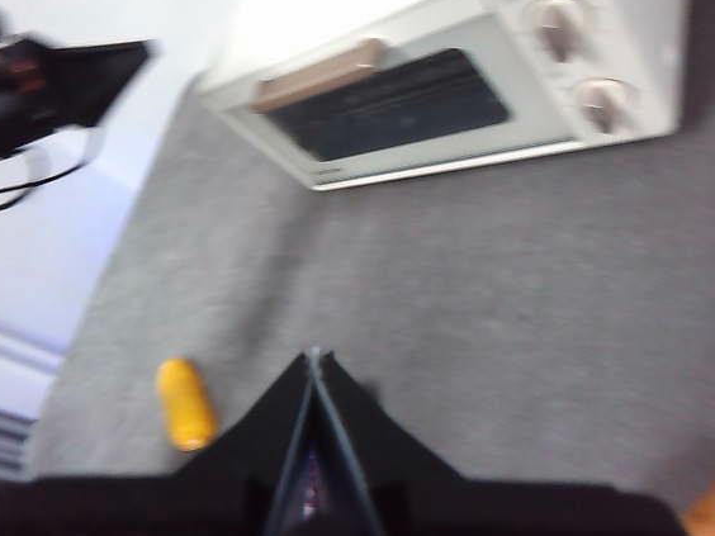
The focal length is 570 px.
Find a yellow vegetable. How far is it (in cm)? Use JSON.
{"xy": [186, 403], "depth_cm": 62.2}
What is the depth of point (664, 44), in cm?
39.5
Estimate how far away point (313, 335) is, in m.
0.590
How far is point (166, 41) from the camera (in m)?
1.056
